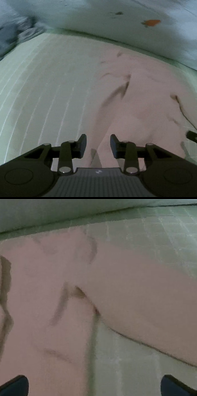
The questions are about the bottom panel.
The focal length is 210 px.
* **spatial distance the green gridded mat @ column 191, row 241 to the pink trousers @ column 46, row 309:** 26.8cm
* **farther from lens, the pink trousers @ column 46, row 309 or the green gridded mat @ column 191, row 241:** The green gridded mat
* **camera distance difference pixel column 55, row 312 vs pixel column 148, row 340:** 4.2cm
* **pixel column 126, row 269 depth value:** 29.8cm
* **farther item, pixel column 73, row 221 vs pixel column 103, row 300:** Pixel column 73, row 221
* **pixel column 48, row 219 ↔ pixel column 148, row 340 distance:** 36.2cm
* **pixel column 120, row 206 camera range:** 43.2cm
* **depth of pixel column 48, row 219:** 44.4cm
